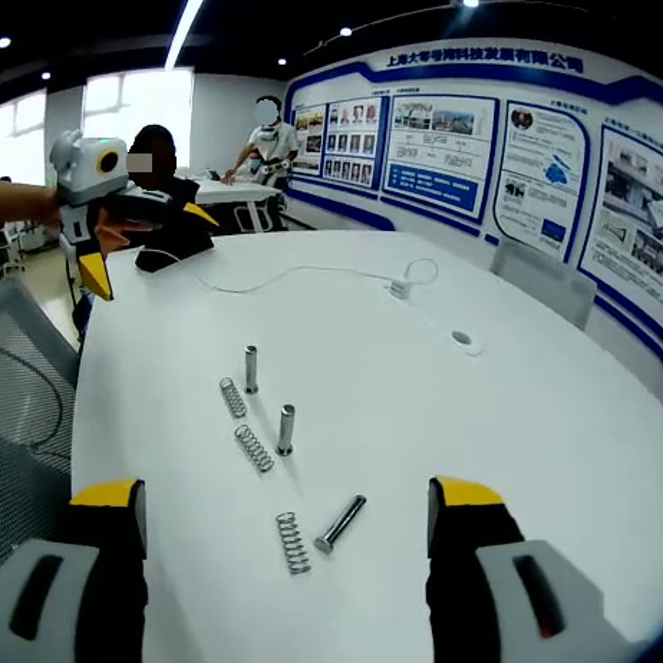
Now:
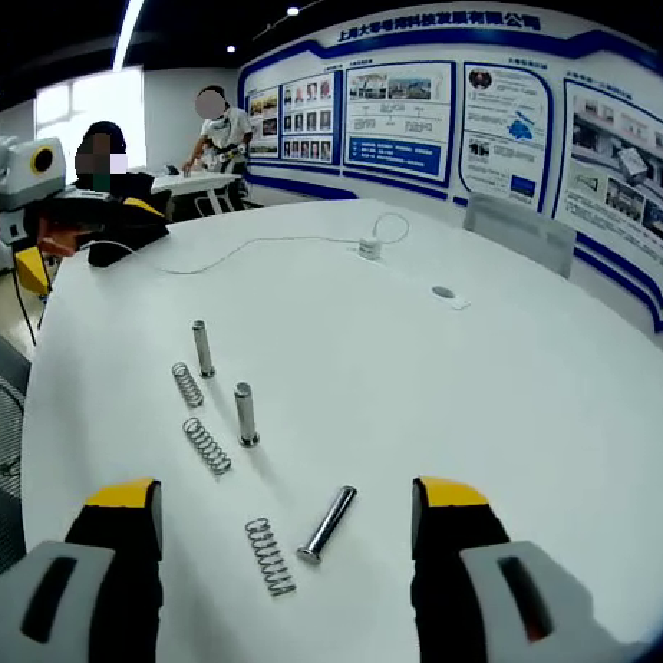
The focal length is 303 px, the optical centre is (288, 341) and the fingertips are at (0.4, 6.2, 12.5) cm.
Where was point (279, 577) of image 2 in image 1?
[298, 559]
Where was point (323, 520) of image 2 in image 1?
[337, 519]
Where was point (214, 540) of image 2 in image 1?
[249, 526]
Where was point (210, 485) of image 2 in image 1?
[253, 481]
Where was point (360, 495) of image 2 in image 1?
[368, 503]
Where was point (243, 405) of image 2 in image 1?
[285, 422]
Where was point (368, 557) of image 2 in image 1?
[369, 551]
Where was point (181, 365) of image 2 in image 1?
[228, 380]
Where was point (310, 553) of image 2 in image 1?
[326, 542]
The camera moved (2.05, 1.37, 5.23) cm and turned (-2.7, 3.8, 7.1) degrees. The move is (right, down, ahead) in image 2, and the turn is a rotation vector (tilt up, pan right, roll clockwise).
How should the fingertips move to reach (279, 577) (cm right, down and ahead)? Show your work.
Match in image 1: (298, 559)
Lens distortion: too large to triangulate
Depth: about 14.2 cm
Right of the camera: about -0.5 cm
Down from the camera: about 14.3 cm
From the fingertips = (right, down, depth) - fingertips = (-0.5, 14.3, 14.2) - (0.4, 6.2, 12.5) = (-0.9, 8.1, 1.7) cm
Would the fingertips close on that exact spot? no
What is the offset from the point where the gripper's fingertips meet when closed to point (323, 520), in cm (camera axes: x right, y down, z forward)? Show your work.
Match in image 1: (337, 519)
Lens distortion: too large to triangulate
Depth: about 16.7 cm
Right of the camera: about 2.2 cm
Down from the camera: about 11.3 cm
From the fingertips = (right, down, depth) - fingertips = (2.2, 11.3, 16.7) - (0.4, 6.2, 12.5) = (1.8, 5.1, 4.2) cm
Would the fingertips close on that exact spot? no
